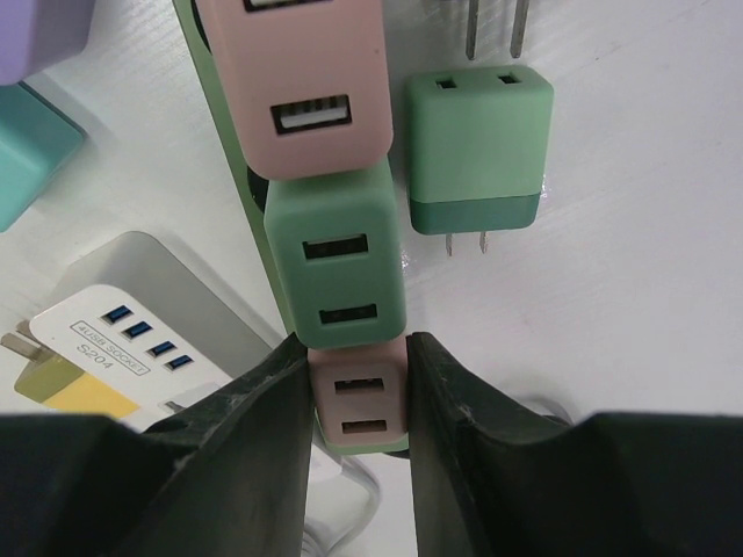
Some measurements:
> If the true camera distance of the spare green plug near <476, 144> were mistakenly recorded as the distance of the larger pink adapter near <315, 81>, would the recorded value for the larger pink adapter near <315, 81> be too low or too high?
too high
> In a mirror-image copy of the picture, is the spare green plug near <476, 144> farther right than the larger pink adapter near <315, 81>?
no
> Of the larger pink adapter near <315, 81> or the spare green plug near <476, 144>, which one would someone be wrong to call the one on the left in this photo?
the spare green plug
